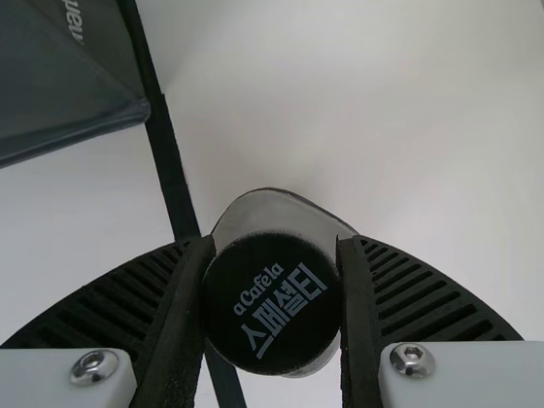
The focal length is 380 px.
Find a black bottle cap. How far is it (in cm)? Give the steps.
Position in the image: (271, 294)
Endpoints: (271, 232), (271, 374)
Apparent size = 374 - 232 = 142 px
Physical size ≈ 3.7 cm
Distance = focal length * physical size / apparent size = 380 * 3.7 / 142 = 9.9 cm
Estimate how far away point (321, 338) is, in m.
0.098
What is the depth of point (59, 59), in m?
0.196
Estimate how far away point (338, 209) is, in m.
0.279
